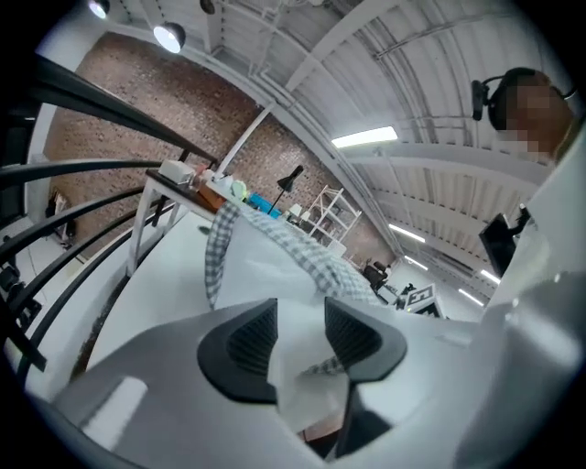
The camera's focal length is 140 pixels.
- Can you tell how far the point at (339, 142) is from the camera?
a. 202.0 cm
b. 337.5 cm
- a.
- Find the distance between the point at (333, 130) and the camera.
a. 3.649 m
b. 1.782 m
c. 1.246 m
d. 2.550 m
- d.
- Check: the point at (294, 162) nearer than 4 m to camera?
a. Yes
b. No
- a.
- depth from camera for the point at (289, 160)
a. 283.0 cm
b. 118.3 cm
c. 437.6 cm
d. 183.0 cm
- a.
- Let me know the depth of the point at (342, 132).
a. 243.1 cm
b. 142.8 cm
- a.
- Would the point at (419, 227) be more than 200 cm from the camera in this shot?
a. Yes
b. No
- a.
